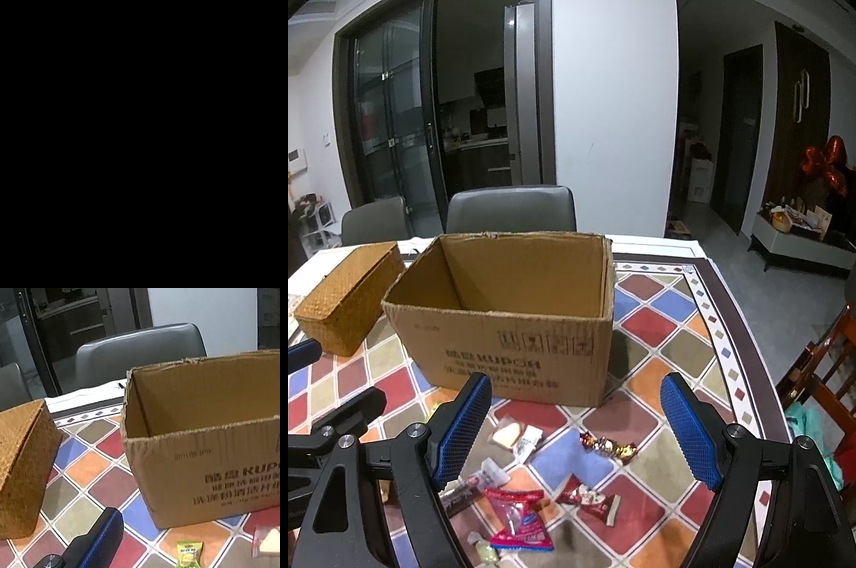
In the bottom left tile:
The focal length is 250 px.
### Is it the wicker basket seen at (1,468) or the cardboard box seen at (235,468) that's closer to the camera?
The cardboard box.

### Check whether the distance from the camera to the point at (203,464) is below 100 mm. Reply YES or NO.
NO.

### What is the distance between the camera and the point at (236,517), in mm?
279 mm.

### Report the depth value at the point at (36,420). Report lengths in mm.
431 mm.

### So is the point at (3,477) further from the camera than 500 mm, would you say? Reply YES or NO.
NO.

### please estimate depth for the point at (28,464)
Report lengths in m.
0.380 m.

